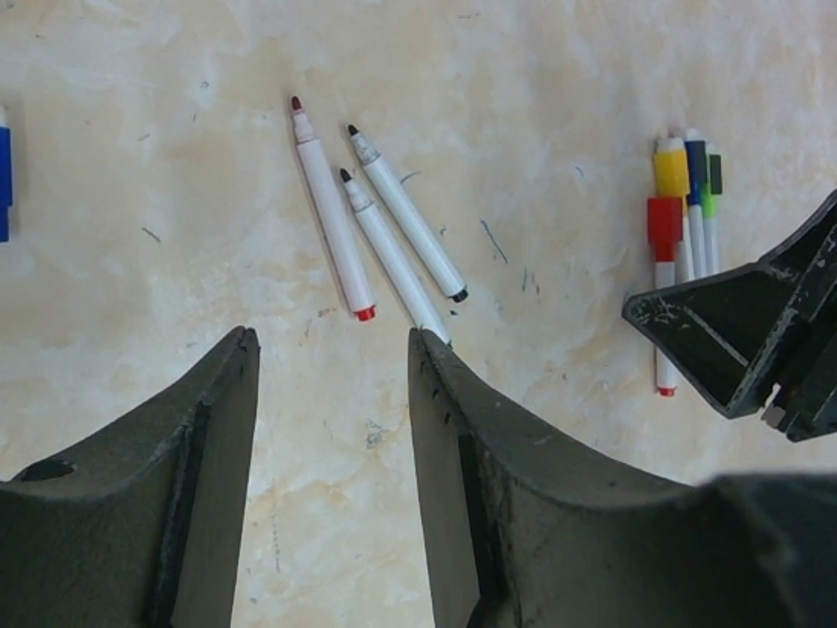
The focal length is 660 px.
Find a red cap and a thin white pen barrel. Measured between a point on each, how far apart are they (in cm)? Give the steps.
Red cap: pixel (665, 207), depth ≈ 34.2 cm
Thin white pen barrel: pixel (323, 184), depth ≈ 24.8 cm
Offset in the image plane ≈ 17.7 cm
Depth offset = 34.2 - 24.8 = 9.4 cm
Total distance = √(offset in the image plane² + depth offset²) = √(17.7² + 9.4²) = 20.0 cm
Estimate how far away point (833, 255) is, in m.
0.238
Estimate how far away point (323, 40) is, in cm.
25.4
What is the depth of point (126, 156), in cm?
21.8
